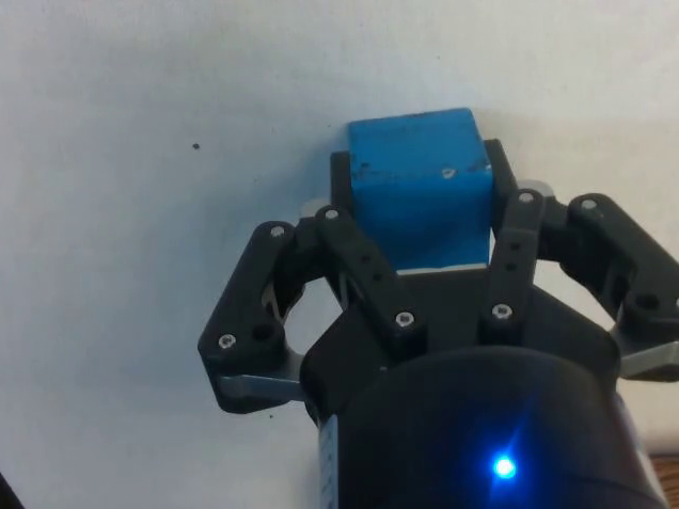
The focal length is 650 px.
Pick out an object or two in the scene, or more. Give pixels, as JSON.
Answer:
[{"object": "blue cube", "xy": [421, 196]}]

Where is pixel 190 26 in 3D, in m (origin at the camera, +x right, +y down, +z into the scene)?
(-0.055, -0.084, 0.242)

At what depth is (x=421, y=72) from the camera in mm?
253

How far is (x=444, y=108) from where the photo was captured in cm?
26.2

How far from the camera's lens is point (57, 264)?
0.313 metres

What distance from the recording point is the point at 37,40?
245 millimetres

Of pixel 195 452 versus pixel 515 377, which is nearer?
pixel 515 377

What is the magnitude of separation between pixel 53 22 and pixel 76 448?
0.271 meters

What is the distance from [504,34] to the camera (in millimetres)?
245

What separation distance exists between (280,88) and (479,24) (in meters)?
0.079

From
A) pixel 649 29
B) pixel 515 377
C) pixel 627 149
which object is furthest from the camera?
pixel 627 149

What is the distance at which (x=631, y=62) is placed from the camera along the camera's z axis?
0.252 meters

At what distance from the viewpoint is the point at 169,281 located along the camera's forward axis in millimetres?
320

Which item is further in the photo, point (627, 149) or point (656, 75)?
point (627, 149)

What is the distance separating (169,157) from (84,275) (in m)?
0.084

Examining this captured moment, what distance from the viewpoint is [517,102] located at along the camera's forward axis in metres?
0.262

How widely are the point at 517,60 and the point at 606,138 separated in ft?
0.178

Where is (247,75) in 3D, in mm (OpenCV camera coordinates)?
(-36, -69, 254)
